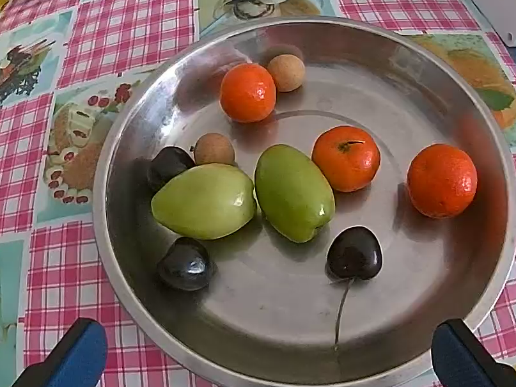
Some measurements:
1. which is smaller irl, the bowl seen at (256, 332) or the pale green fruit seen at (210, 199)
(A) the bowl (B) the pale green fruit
B
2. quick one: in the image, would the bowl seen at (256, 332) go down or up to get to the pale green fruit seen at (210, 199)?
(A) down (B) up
B
